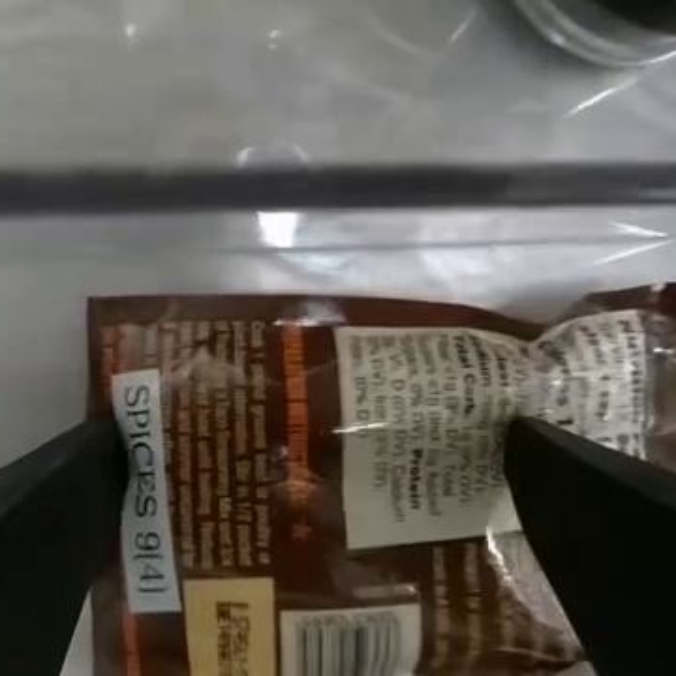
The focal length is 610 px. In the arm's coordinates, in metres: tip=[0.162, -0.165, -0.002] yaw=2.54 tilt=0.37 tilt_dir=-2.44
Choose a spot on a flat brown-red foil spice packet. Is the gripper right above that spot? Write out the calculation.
Flat brown-red foil spice packet: at (399, 470)
Going straight down, the gripper lands at: (312, 444)
Offset right in the picture: about 0.015 m
Offset up in the picture: about -0.004 m
Picture right, in the arm's axes = (cos(yaw), sin(yaw)) = (cos(2.54), sin(2.54)) = (-0.824, 0.566)
Picture up, in the arm's axes = (-sin(yaw), cos(yaw)) = (-0.566, -0.824)
Move = offset right * picture right + offset up * picture up = 0.015 * (-0.824, 0.566) + (-0.004) * (-0.566, -0.824) = (-0.010, 0.012) m
Goal = tip + move = (0.162, -0.165) + (-0.010, 0.012) = (0.152, -0.153) m
Length of the move = sqrt((-0.010)^2 + 0.012^2) = 0.016 m
Lined up (within 0.02 m)? 0.016 < 0.02, so yes
